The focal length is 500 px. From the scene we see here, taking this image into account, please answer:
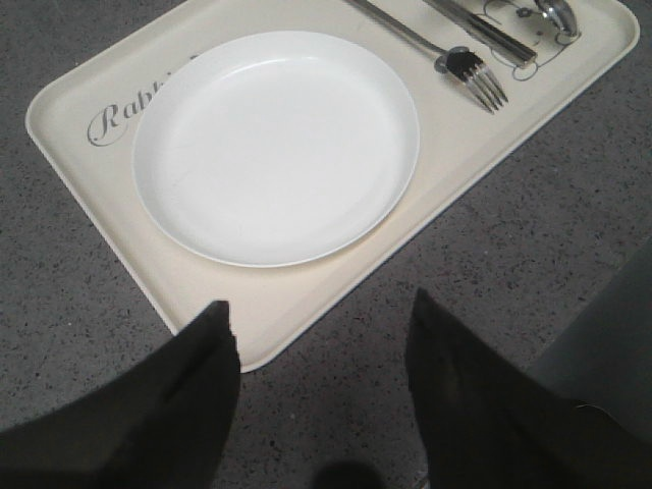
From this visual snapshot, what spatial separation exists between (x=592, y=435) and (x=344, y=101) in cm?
30.5

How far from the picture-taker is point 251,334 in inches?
11.11

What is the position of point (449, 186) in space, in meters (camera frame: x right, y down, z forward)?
(0.077, -0.022, 0.315)

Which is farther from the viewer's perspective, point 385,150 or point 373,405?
point 385,150

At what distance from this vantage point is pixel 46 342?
0.291 meters

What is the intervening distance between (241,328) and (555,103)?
0.824ft

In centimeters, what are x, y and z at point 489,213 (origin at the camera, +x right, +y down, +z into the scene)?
(9.9, -0.5, 30.5)

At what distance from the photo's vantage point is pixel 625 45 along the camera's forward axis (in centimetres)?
35.4

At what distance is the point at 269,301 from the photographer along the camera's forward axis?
0.953 ft

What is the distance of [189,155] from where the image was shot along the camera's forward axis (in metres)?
0.341

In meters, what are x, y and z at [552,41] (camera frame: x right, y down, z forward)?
(0.162, -0.130, 0.362)

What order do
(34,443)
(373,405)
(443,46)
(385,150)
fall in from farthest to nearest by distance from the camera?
1. (443,46)
2. (385,150)
3. (373,405)
4. (34,443)

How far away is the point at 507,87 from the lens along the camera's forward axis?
1.139ft

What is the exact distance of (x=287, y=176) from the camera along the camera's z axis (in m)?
0.327

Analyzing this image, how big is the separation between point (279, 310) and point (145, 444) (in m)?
0.219

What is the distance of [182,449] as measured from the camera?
0.083 metres

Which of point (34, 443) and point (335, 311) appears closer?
point (34, 443)

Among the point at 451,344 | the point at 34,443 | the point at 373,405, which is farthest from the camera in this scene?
the point at 373,405

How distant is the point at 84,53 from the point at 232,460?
331mm

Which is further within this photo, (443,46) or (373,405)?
(443,46)

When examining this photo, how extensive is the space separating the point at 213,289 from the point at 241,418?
0.075 m

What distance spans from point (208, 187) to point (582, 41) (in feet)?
0.928

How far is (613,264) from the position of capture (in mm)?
284
